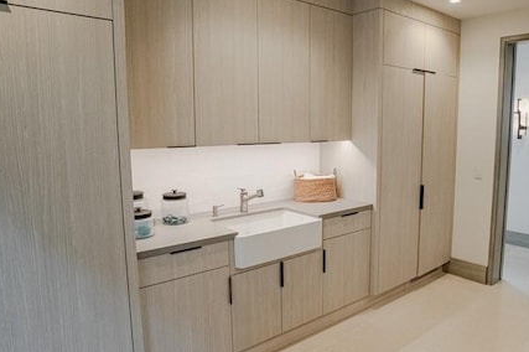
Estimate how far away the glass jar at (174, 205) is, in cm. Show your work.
Endpoints: (174, 189), (174, 225)
Real size ≈ 23.9 cm
Apparent size = 225 - 189 = 36 px
Focal length ≈ 390 px
Depth = focal length × real size / apparent size = 390 × 23.9 / 36 = 258.9 cm
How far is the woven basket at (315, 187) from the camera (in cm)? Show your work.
Endpoints: (293, 187), (337, 187)
Real size ≈ 37.8 cm
Apparent size = 337 - 293 = 44 px
Depth = focal length × real size / apparent size = 390 × 37.8 / 44 = 335.0 cm
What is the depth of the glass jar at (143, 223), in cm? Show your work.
Endpoints: (141, 207), (144, 239)
Real size ≈ 18.3 cm
Apparent size = √((144 - 141)² + (239 - 207)²) = 32 px
Depth = focal length × real size / apparent size = 390 × 18.3 / 32 = 223.0 cm
